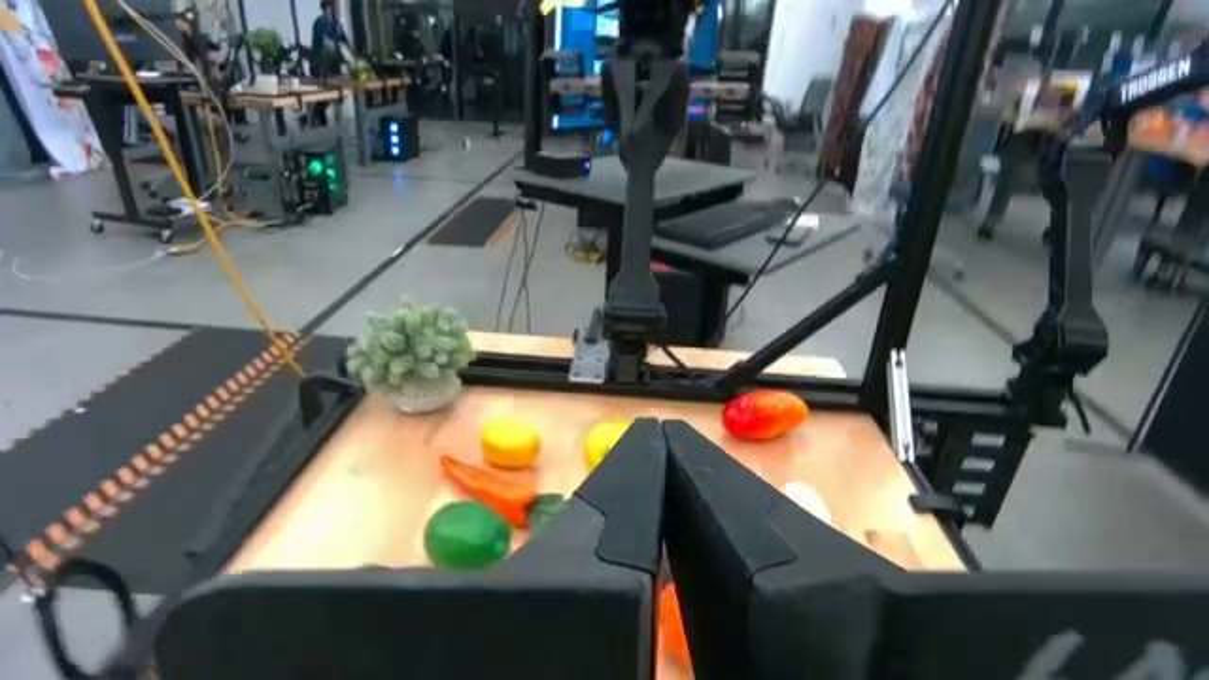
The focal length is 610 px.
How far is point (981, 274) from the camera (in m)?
4.21
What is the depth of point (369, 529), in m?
0.62
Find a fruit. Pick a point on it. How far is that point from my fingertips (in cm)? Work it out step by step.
Where the fingertips would meet: at (666, 453), depth ~ 11.0 cm
Fruit: at (467, 535), depth ~ 55.6 cm
Ahead = object depth - fingertip depth = 55.6 - 11.0 = 44.6 cm
Right of the fingertips ~ -13.9 cm
Down from the fingertips ~ 15.3 cm
Straight-line distance = sqrt(ahead**2 + right**2 + down**2) = sqrt(44.6**2 + (-13.9)**2 + 15.3**2) = 49.2 cm
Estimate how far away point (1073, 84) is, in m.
4.60
